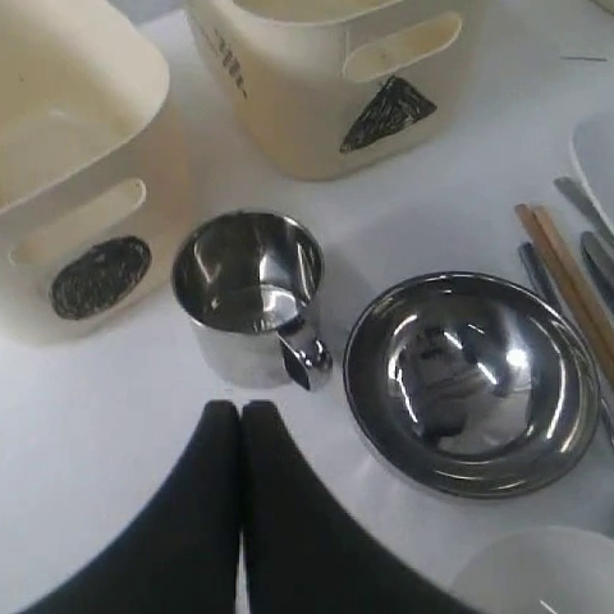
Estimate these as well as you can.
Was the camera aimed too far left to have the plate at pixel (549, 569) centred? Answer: yes
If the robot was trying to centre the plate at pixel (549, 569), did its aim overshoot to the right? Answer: no
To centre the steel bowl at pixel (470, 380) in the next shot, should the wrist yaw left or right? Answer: right
